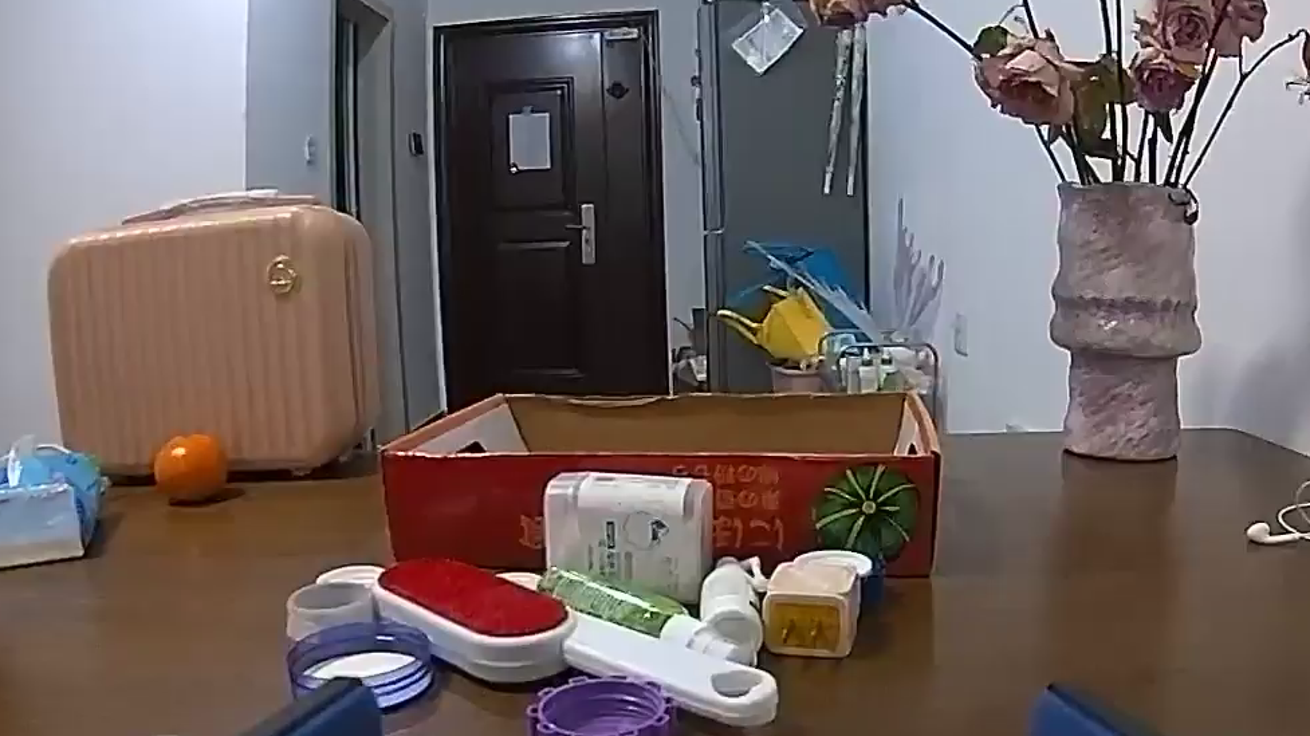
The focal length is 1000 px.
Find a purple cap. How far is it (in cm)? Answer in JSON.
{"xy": [590, 723], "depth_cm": 36.2}
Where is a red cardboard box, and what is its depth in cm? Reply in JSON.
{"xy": [464, 480], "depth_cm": 56.9}
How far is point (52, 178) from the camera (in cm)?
276.5
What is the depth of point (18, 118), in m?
2.71
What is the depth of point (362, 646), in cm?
45.5
